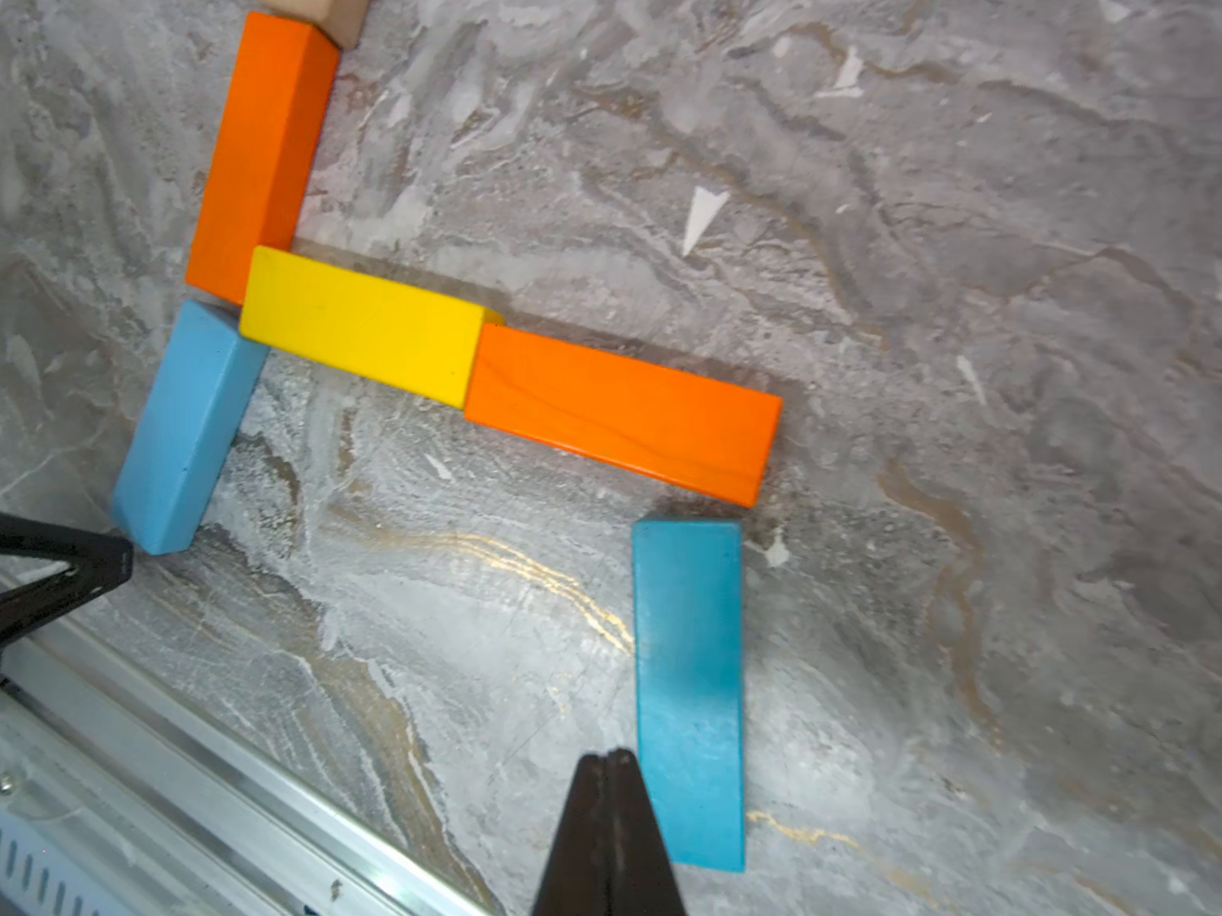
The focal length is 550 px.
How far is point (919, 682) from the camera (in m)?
0.148
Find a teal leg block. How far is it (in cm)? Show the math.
Pixel: (691, 692)
Edges: (686, 522), (692, 865)
Apparent span = √((692 − 686)² + (865 − 522)²) = 343 px
Actual span ≈ 8.9 cm
Distance from the camera = focal length × actual span / apparent span = 550 × 8.9 / 343 = 14.3 cm
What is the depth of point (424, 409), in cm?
18.7
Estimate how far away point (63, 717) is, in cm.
24.0
